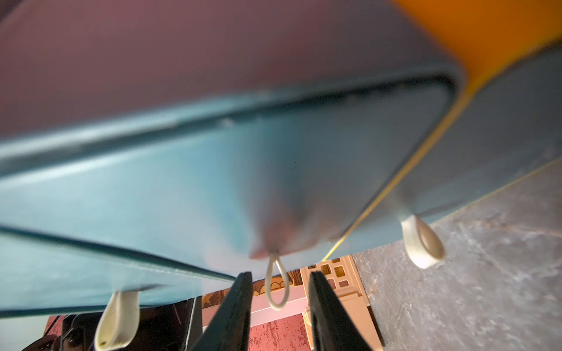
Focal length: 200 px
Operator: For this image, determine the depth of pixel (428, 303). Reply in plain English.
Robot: I'd say 16.4 centimetres.
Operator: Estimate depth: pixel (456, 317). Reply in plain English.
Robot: 13.8 centimetres, roughly.
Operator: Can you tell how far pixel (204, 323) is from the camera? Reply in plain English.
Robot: The camera is 31.1 centimetres from pixel (204, 323).
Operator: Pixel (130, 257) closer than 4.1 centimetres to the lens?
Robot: no
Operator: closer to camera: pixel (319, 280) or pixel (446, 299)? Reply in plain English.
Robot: Pixel (319, 280), it seems.
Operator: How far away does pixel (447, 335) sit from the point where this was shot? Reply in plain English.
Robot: Maybe 14.9 centimetres.
